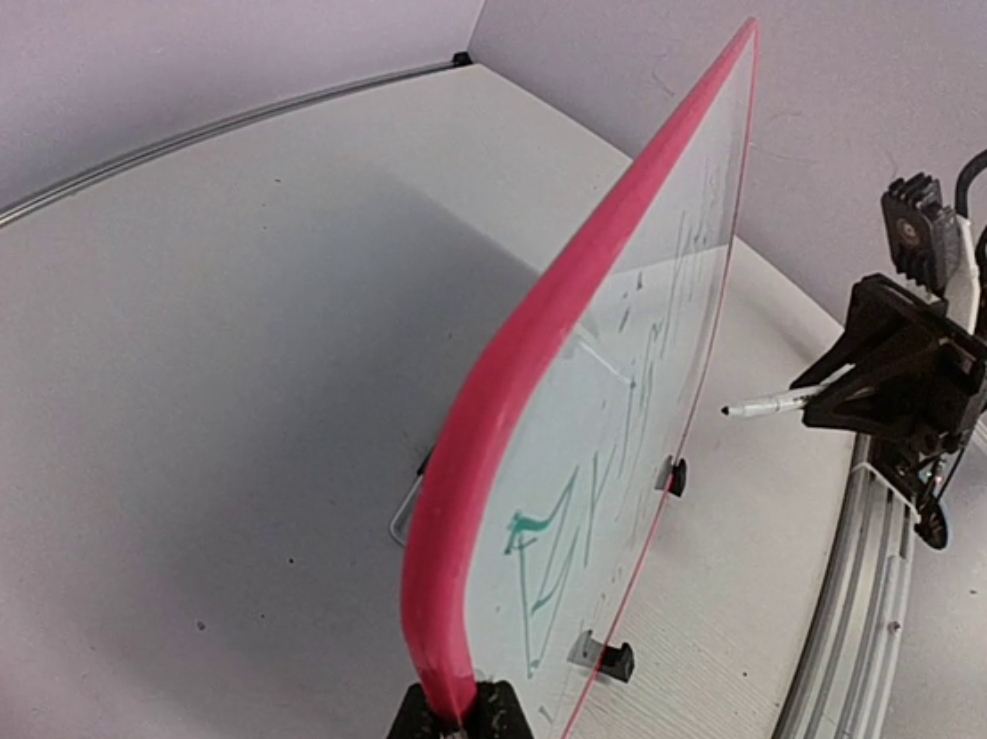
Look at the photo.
Which direction and how far sideways to align the fingertips with the white marker (cm)? Answer in JSON. Use signs: + is right.
Answer:
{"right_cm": 16.1}
